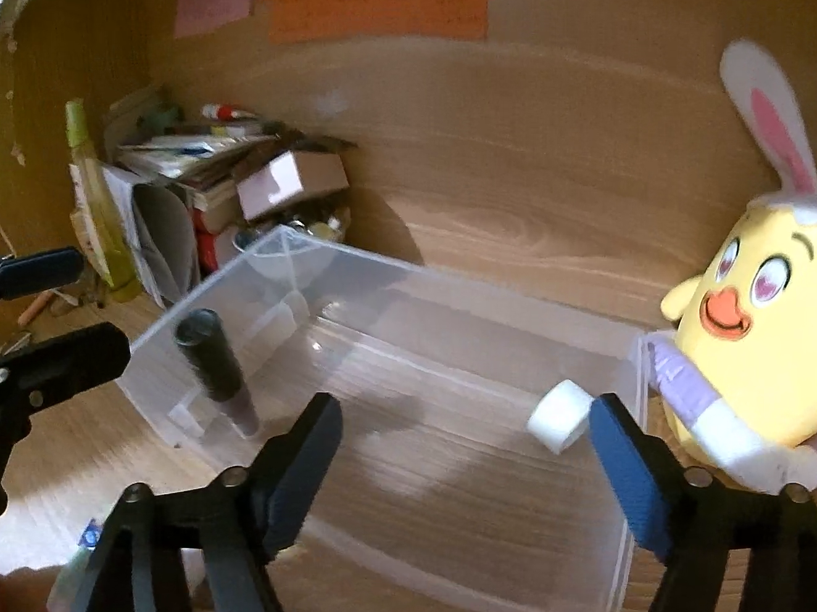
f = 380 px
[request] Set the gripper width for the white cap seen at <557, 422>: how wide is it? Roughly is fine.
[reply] 4cm
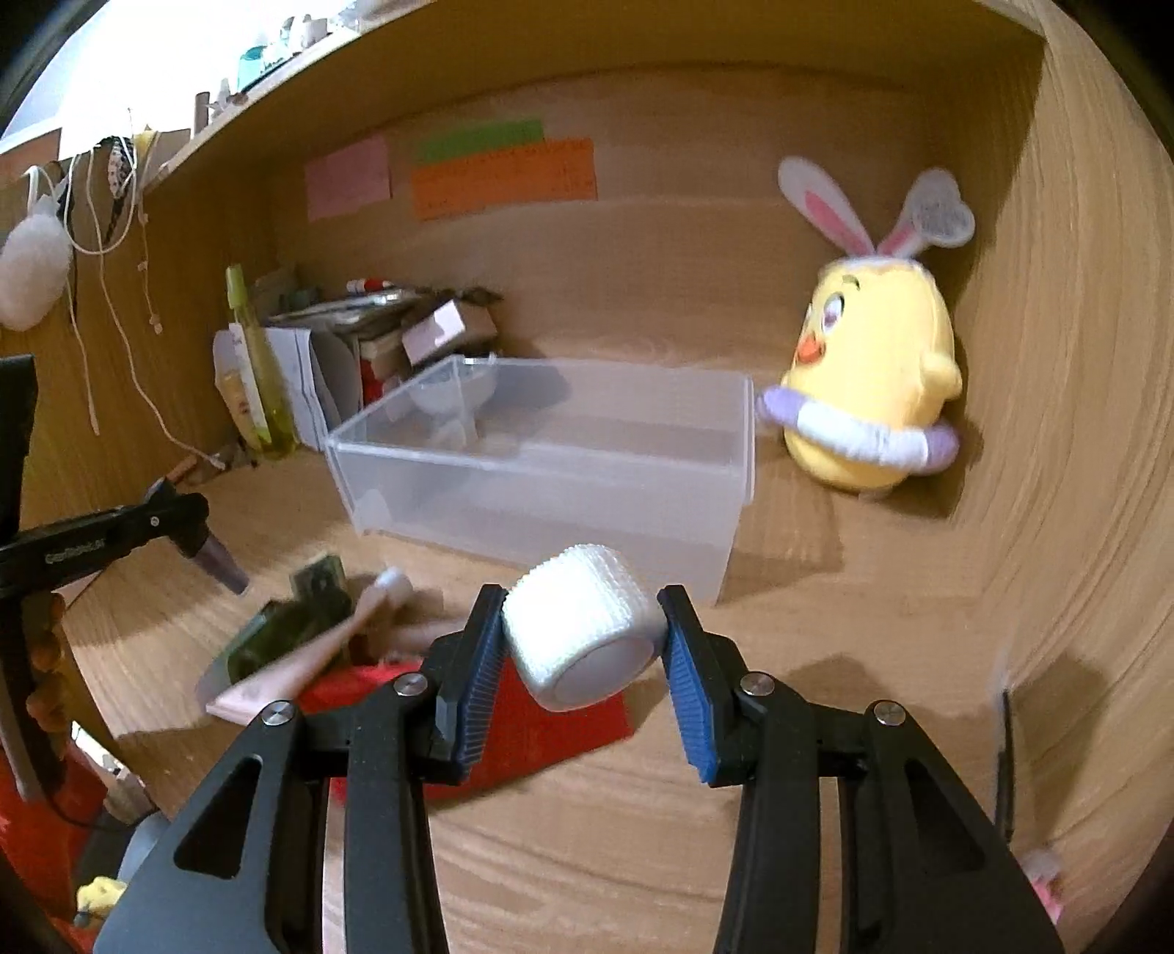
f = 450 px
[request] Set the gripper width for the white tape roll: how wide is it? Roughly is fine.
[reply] 3cm
